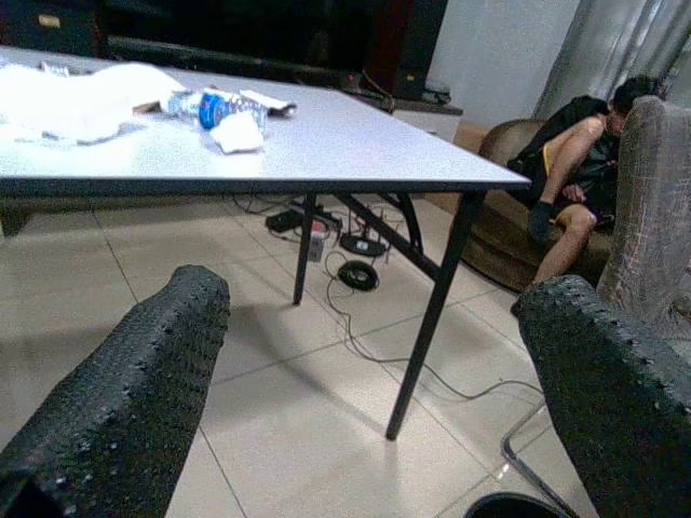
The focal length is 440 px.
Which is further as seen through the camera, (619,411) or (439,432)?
(439,432)

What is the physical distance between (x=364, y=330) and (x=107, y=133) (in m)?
1.03

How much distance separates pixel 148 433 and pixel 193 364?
18 mm

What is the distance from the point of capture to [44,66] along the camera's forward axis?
63.8cm

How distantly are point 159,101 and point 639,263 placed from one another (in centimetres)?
89.8

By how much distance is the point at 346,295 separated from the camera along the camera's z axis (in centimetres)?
154.9

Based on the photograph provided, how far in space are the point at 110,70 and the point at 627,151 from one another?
2.990 ft

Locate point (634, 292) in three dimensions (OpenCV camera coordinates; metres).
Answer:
(0.568, 0.072, 0.844)

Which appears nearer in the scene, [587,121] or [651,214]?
[651,214]

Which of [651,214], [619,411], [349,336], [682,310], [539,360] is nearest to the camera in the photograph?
[619,411]

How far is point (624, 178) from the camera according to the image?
824 millimetres

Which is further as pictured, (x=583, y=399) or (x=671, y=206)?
(x=671, y=206)

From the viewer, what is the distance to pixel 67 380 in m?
0.06

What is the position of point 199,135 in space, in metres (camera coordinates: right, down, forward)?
(-0.196, -0.163, 0.583)

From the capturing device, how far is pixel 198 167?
48.0cm

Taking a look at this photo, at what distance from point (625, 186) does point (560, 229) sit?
87.5 centimetres

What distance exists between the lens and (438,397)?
1205mm

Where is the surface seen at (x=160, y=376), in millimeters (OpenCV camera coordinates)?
(-29, 19, 67)

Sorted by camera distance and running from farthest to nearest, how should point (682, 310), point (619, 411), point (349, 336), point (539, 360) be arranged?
point (349, 336)
point (682, 310)
point (539, 360)
point (619, 411)

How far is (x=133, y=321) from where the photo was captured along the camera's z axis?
0.244 feet

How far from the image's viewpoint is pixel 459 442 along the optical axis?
1086 millimetres

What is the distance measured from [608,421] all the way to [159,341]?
0.244 ft

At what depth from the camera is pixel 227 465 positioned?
35.77 inches
